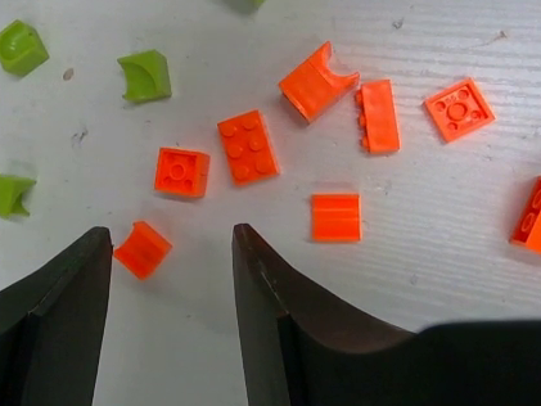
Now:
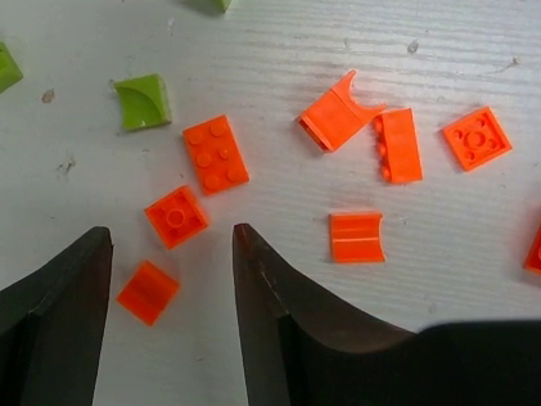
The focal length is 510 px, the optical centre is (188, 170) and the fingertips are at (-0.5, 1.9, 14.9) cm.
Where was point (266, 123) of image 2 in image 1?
[256, 98]
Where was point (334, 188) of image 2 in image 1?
[317, 158]
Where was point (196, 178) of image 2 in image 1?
[192, 149]
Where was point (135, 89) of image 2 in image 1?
[134, 63]
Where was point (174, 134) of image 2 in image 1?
[173, 107]
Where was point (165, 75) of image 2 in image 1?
[166, 53]
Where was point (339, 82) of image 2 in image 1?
[316, 53]
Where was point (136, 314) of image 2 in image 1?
[131, 268]
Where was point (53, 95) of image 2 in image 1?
[72, 73]
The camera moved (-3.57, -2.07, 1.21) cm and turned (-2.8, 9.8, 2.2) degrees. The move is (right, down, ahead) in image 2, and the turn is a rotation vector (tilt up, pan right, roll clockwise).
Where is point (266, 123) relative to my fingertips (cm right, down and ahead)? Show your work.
In image 1: (256, 98)
Lens distortion: small
With the camera's turn undone = (256, 98) rotated by (2.8, -9.8, -2.2) degrees = (165, 72)
Shift in x = 165 − 266 = -101 px
Pixels from centre = 165 − 188 = -23 px
Depth = (focal length × move right − pixels from centre × move ahead) / shift = (510 × (-3.57) − (-23) × 1.21) / (-101) = (-1820.7 − (-27.83)) / (-101) = -1792.87 / (-101) = 17.8 cm
Right of the camera = (x − centre x) × depth / focal length = (266 − 188) × 17.8 / 510 = 2.7 cm
Down from the camera = (y − centre y) × depth / focal length = (123 − 170) × 17.8 / 510 = -1.6 cm
From the fingertips = (right, down, depth) − fingertips = (2.7, -1.6, 17.8) − (-0.5, 1.9, 14.9) = (3.2, -3.5, 2.9) cm
Would the fingertips close on that exact spot? no
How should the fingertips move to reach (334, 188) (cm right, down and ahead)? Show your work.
In image 1: (317, 158)
Lens distortion: small
With the camera's turn undone = (317, 158) rotated by (2.8, -9.8, -2.2) degrees = (226, 130)
Shift in x = 226 − 334 = -108 px
Pixels from centre = 226 − 188 = 38 px
Depth = (focal length × move right − pixels from centre × move ahead) / shift = (510 × (-3.57) − 38 × 1.21) / (-108) = (-1820.7 − 45.98) / (-108) = -1866.68 / (-108) = 17.3 cm
Right of the camera = (x − centre x) × depth / focal length = (334 − 188) × 17.3 / 510 = 5.0 cm
Down from the camera = (y − centre y) × depth / focal length = (188 − 170) × 17.3 / 510 = 0.6 cm
From the fingertips = (right, down, depth) − fingertips = (5.0, 0.6, 17.3) − (-0.5, 1.9, 14.9) = (5.5, -1.3, 2.4) cm
Would the fingertips close on that exact spot? no
